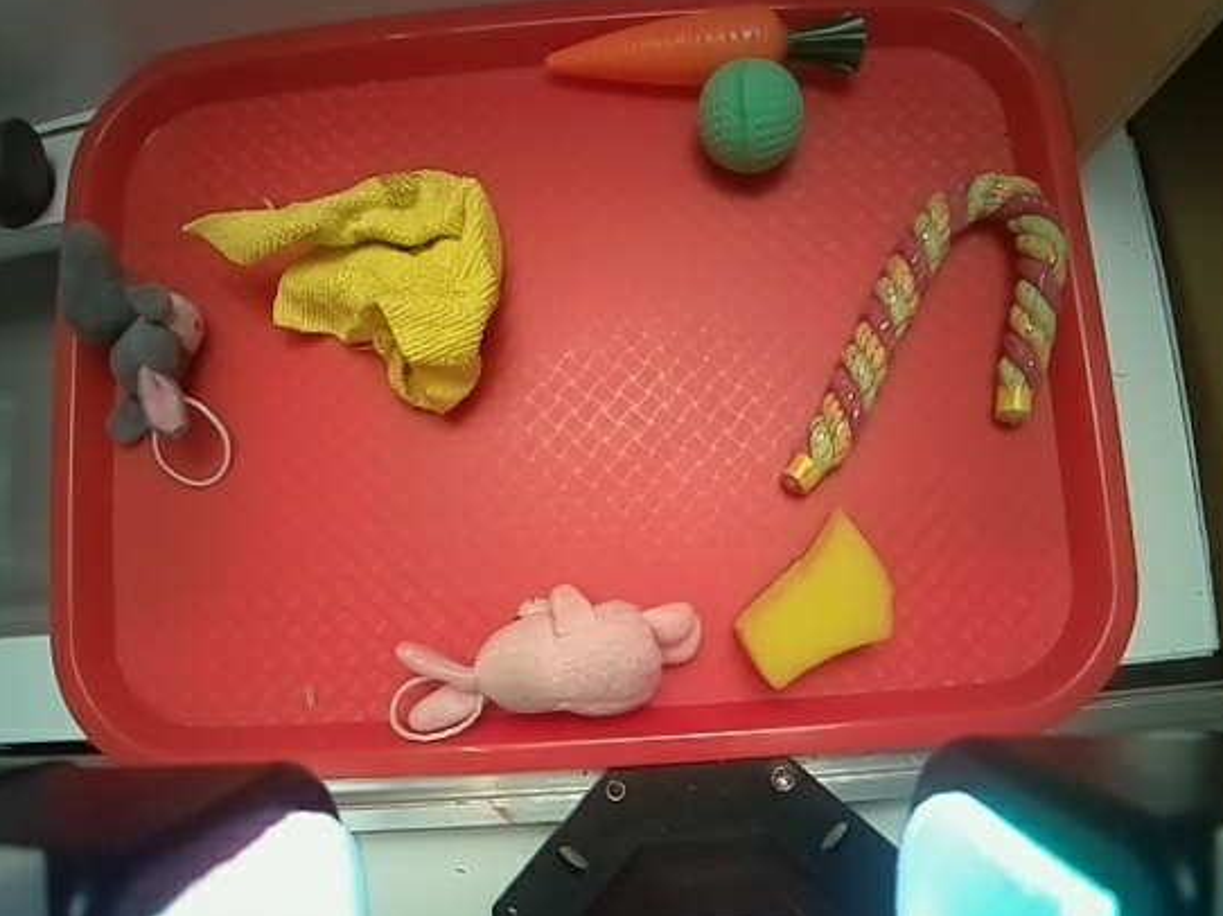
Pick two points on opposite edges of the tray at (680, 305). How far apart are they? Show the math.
Physical size: about 42.8 cm
Edges: (57, 416), (1105, 351)
Apparent size = sqrt((1105 - 57)^2 + (416 - 351)^2) = 1050 px
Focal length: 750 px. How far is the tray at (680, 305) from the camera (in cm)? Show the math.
Distance = focal length * physical size / apparent size = 750 * 42.8 / 1050 = 30.6 cm
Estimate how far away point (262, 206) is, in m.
0.314
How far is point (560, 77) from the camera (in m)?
0.317
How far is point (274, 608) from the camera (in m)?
0.301
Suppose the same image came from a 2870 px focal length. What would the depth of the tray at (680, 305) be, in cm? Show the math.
Distance = focal length * physical size / apparent size = 2870 * 42.8 / 1050 = 117.0 cm
